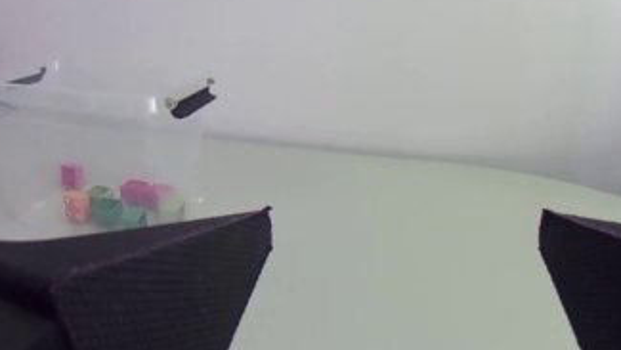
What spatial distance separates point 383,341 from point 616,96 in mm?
701

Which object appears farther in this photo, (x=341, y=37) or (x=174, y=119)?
(x=341, y=37)

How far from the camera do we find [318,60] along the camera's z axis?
77.6cm

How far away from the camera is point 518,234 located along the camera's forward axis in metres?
0.52

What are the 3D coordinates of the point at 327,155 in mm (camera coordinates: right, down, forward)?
(31, -34, 778)

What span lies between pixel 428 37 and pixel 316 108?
0.806 ft

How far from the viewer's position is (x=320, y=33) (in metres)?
0.76

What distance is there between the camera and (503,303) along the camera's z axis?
39.3 centimetres

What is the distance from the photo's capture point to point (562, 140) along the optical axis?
74.7 cm

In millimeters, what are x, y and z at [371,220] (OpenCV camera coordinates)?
(78, 60, 560)

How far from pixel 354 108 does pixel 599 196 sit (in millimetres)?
471

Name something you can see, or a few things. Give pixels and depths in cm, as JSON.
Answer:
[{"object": "container", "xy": [83, 115], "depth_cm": 38.4}]

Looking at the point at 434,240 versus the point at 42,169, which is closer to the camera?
the point at 42,169

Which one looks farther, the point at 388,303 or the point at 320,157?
the point at 320,157

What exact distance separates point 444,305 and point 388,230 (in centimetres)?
15.6

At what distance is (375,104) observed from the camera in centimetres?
78.6

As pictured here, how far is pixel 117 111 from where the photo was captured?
0.37 metres

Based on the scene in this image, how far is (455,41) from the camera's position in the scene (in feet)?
2.36
